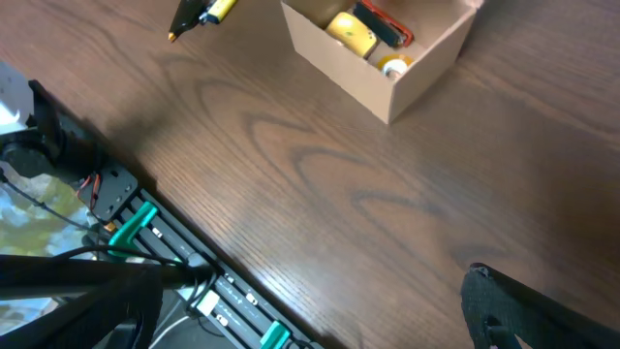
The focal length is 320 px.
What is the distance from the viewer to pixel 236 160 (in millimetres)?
447

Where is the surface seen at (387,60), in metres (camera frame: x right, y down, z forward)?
(0.116, -0.161, 0.448)

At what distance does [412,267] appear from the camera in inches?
14.30

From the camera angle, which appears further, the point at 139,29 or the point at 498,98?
the point at 139,29

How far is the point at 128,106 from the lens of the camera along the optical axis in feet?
1.68

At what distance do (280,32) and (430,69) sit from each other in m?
0.25

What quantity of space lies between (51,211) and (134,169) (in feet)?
0.37

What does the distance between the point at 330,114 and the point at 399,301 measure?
25.5 cm

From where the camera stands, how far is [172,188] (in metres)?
0.45

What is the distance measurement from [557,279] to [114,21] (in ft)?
2.57

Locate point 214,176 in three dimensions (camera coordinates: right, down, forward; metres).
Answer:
(-0.131, 0.005, 0.444)

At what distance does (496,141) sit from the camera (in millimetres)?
393

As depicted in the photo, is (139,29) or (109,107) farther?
(139,29)

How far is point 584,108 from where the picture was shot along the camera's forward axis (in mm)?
389

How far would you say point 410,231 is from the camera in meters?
0.38

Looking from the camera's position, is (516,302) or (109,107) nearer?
(516,302)

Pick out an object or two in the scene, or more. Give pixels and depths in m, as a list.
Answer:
- container (425, 67): 0.364 m

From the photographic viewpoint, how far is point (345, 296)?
0.37 metres
